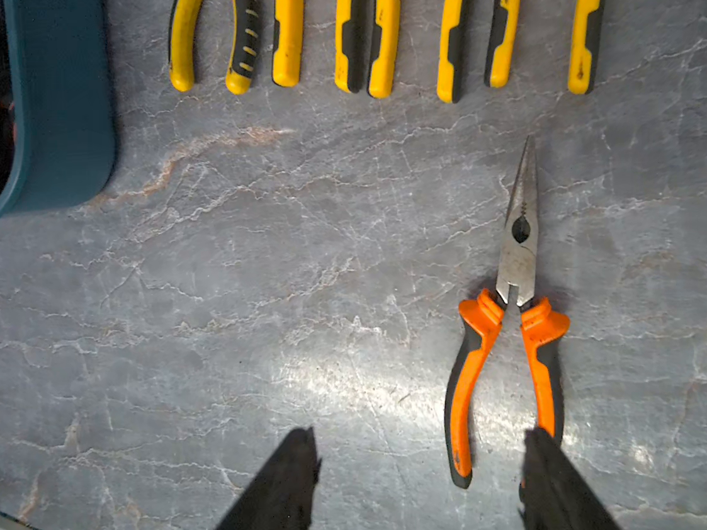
Give me the direct distance from point (x=464, y=517) to point (x=260, y=71). [cm]
~26.8 cm

How far does the camera sit from point (x=36, y=242) in cm?
~35.8 cm

At what distance from the camera does point (x=464, y=517) appear in cm?
~24.2 cm

